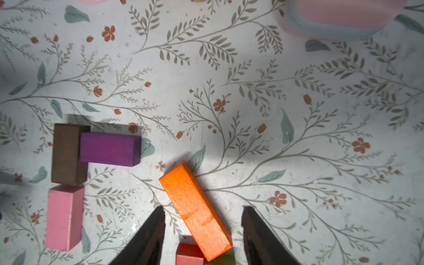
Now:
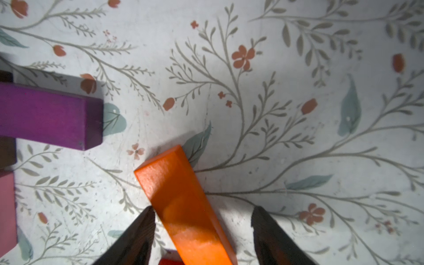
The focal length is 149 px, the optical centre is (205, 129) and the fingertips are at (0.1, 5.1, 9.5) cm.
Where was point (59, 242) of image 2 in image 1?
[109, 236]
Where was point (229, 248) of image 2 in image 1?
[225, 230]
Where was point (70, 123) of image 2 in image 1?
[125, 151]
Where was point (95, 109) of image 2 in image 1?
[137, 142]
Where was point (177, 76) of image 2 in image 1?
[183, 119]
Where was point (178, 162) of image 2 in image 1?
[184, 172]
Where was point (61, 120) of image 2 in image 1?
[120, 150]
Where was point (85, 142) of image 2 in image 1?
[132, 161]
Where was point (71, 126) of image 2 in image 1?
[126, 152]
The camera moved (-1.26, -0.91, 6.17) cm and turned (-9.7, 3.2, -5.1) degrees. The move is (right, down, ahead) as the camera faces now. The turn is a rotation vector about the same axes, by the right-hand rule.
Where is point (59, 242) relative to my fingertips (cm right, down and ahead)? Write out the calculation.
In image 1: (109, 236)
Lens distortion: small
Without the rotation = (109, 236) rotated by (9.7, -3.2, 5.1) degrees = (99, 196)
Shift in y = 196 - 242 = -46 px
Pixels from centre = 196 - 129 = 67 px
Depth = (focal length · move down - pixels from centre · move ahead) / shift = (149 · (-0.91) - 67 · 6.17) / (-46) = (-135.59 - 413.39) / (-46) = -548.98 / (-46) = 11.9 cm
Right of the camera ≈ -11.7 cm
Down from the camera ≈ 8.4 cm
Offset = (right, down, depth) - fingertips = (-11.7, 8.4, 11.9) - (0.1, 5.1, 9.5) = (-11.8, 3.3, 2.4) cm
Would the fingertips close on that exact spot? no
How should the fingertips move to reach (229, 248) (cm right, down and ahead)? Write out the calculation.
In image 1: (225, 230)
Lens distortion: small
Without the rotation = (225, 230) rotated by (9.7, -3.2, 5.1) degrees = (208, 197)
Shift in y = 197 - 248 = -51 px
Pixels from centre = 197 - 129 = 68 px
Depth = (focal length · move down - pixels from centre · move ahead) / shift = (149 · (-0.91) - 68 · 6.17) / (-51) = (-135.59 - 419.56) / (-51) = -555.15 / (-51) = 10.9 cm
Right of the camera ≈ 1.7 cm
Down from the camera ≈ 8.1 cm
Offset = (right, down, depth) - fingertips = (1.7, 8.1, 10.9) - (0.1, 5.1, 9.5) = (1.6, 3.0, 1.4) cm
Would the fingertips close on that exact spot? no
